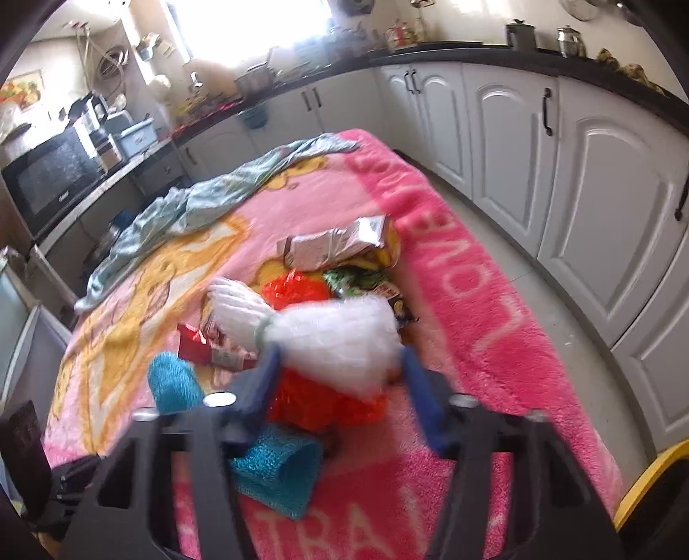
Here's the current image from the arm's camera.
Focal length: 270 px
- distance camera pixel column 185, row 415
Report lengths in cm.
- Roughly 6.6 centimetres.
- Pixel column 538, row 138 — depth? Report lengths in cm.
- Roughly 47.1 centimetres.
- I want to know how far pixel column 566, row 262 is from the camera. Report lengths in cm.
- Roughly 56.1 centimetres.
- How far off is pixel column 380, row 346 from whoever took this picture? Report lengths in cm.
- Roughly 11.2 centimetres.
